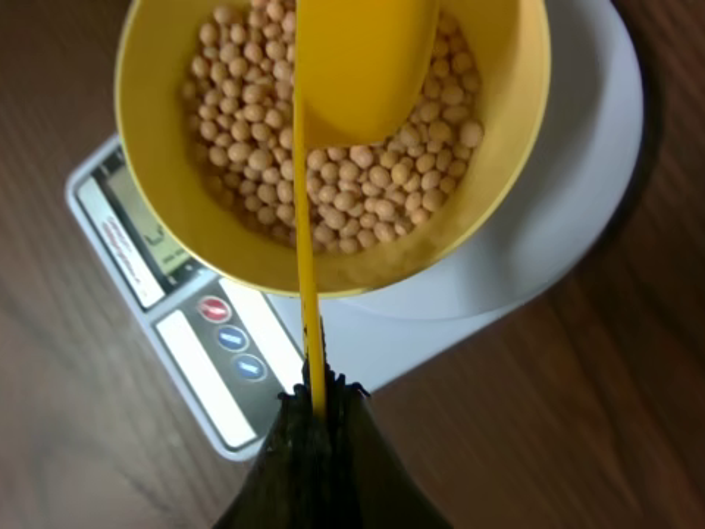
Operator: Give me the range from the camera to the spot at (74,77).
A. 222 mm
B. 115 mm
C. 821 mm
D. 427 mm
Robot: A
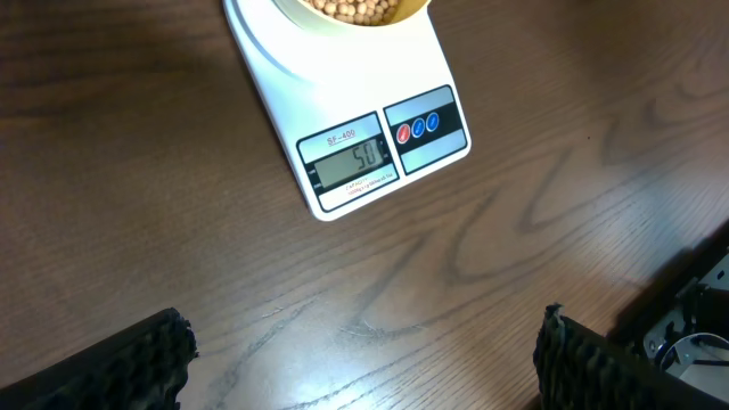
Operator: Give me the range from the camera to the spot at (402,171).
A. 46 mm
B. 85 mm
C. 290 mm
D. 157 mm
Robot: C
